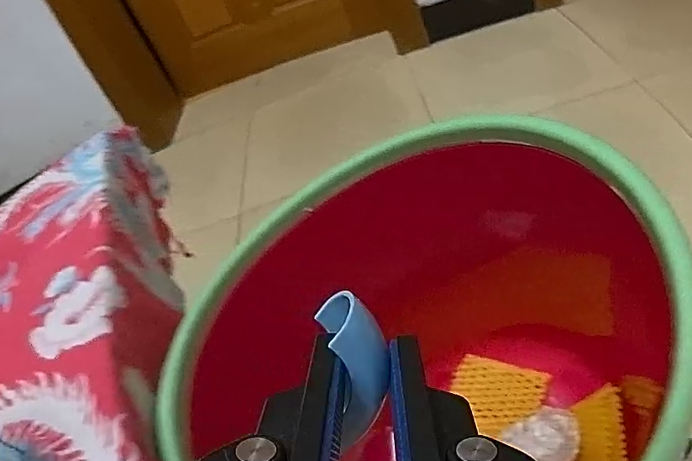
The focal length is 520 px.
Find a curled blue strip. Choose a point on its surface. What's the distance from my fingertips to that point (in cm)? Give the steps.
Where the fingertips would meet: pixel (373, 359), depth ~ 12.9 cm
Curled blue strip: pixel (362, 355), depth ~ 10.8 cm
Ahead = object depth - fingertip depth = 10.8 - 12.9 = -2.1 cm
Right of the fingertips ~ -0.3 cm
Down from the fingertips ~ -0.7 cm
Straight-line distance = sqrt(ahead**2 + right**2 + down**2) = sqrt((-2.1)**2 + (-0.3)**2 + (-0.7)**2) = 2.2 cm
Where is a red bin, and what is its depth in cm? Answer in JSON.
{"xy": [670, 230], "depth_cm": 17.5}
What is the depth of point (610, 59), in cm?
117.3
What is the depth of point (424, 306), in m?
0.37
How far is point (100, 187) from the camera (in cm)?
34.6
